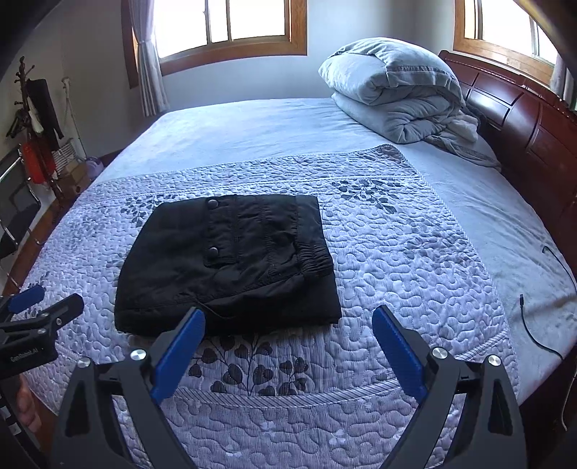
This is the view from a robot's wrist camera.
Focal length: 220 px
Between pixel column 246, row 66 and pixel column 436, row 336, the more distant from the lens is pixel column 246, row 66.
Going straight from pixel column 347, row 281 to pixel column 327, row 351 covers 11.4 centimetres.
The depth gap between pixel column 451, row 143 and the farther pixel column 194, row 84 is 75.4 centimetres.
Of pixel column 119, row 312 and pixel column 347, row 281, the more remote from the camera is pixel column 347, row 281.
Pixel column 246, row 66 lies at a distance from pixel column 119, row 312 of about 199.8 centimetres.
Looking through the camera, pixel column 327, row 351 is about 26.7 centimetres away.
